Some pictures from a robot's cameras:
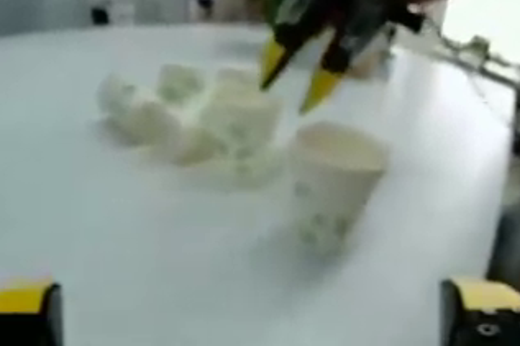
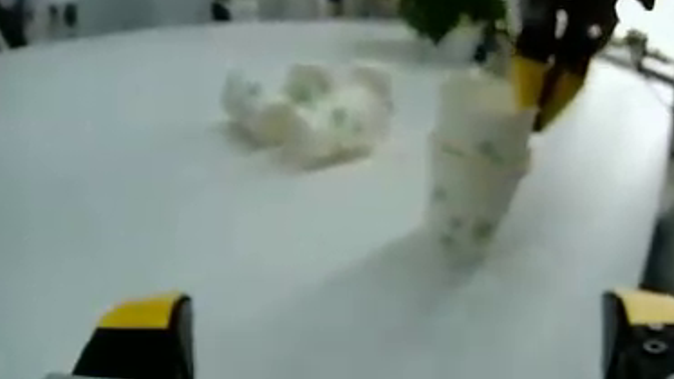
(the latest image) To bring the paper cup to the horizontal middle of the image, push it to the left.
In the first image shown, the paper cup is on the right.
